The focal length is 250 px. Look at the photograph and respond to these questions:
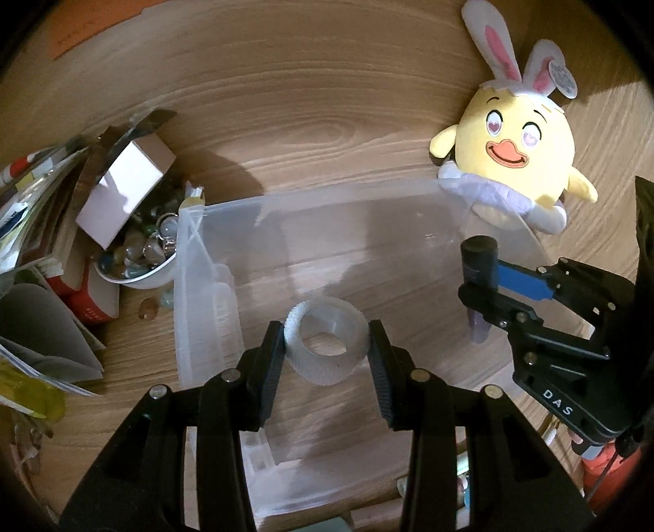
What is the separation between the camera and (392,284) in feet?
0.685

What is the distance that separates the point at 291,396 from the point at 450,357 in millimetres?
125

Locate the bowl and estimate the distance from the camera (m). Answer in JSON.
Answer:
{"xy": [135, 282], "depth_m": 0.135}

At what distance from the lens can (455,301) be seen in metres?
0.202

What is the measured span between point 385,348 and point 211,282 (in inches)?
4.88

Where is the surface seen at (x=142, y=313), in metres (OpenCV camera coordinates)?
(-0.153, 0.040, 0.164)

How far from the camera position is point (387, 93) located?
8.35 inches

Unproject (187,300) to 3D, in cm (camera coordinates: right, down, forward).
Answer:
(-6.5, 1.7, 10.4)

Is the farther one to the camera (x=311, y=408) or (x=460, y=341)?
(x=460, y=341)

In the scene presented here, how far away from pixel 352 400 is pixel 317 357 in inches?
3.07

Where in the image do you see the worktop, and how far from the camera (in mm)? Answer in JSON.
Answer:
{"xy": [306, 102], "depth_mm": 194}

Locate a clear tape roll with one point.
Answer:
[324,347]

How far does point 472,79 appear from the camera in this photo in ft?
0.697

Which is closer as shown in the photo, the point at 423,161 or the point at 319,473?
the point at 319,473

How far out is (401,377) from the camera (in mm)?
75

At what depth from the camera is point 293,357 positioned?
0.102 m

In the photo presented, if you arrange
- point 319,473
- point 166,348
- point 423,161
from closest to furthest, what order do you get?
point 319,473
point 166,348
point 423,161

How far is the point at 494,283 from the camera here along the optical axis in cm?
13.7

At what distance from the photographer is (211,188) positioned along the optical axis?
0.222m

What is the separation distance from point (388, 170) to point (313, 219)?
0.610 feet
